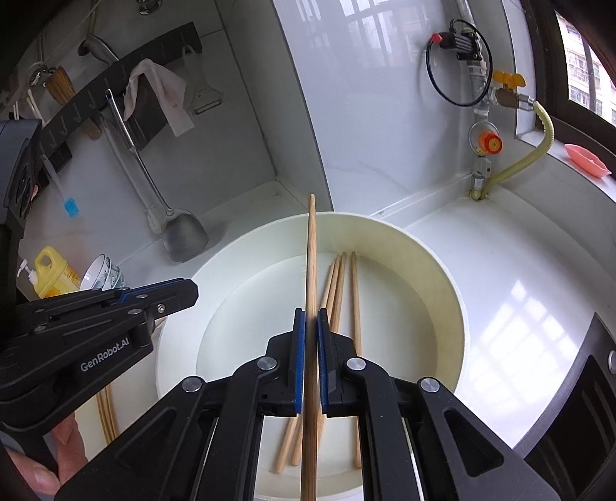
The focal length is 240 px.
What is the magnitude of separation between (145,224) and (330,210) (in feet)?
1.389

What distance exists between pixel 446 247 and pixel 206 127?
1.568 feet

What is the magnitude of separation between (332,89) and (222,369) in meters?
0.325

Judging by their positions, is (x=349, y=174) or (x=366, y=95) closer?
(x=366, y=95)

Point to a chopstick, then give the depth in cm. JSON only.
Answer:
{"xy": [310, 246], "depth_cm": 16.8}

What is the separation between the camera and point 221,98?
32.4 centimetres

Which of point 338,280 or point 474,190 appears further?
point 474,190

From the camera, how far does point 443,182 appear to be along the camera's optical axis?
13.50 inches

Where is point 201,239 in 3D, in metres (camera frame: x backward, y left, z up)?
(-0.424, 0.209, 0.047)

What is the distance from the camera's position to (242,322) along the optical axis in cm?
27.2

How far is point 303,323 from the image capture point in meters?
0.106

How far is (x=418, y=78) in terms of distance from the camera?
0.704 ft

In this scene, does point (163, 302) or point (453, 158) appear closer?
point (163, 302)

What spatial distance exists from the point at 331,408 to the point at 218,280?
0.260m

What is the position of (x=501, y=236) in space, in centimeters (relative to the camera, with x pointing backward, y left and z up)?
(-28.1, -30.4, 4.2)

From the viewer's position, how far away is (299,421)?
17.4 cm

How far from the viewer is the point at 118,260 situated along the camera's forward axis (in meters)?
0.448

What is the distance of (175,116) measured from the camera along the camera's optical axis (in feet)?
0.955
